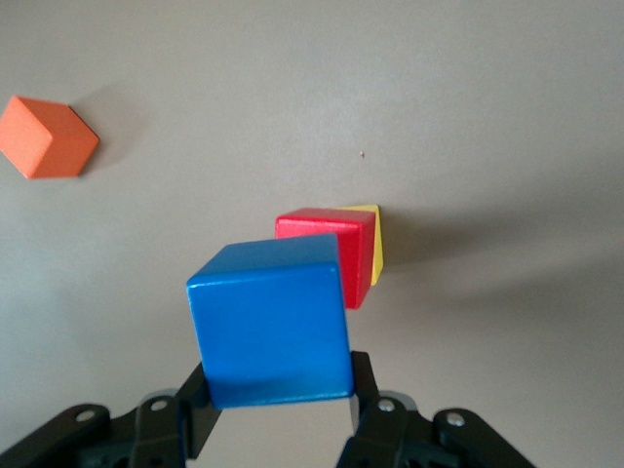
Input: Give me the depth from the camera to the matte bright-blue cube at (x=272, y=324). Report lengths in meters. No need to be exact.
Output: 0.13 metres.
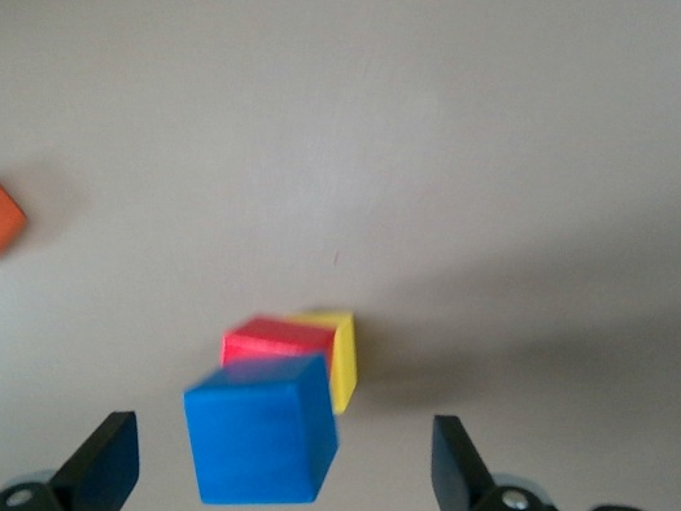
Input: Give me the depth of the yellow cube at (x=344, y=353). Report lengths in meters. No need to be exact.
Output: 0.30 metres.
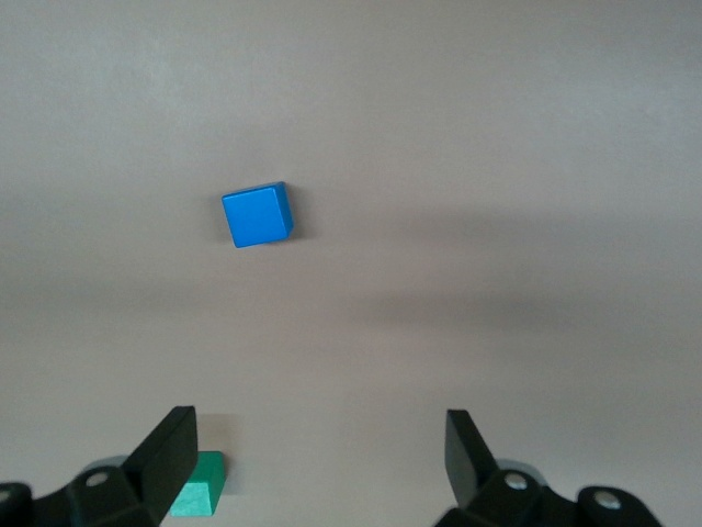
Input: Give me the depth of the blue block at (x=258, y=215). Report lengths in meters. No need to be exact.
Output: 0.38 metres.
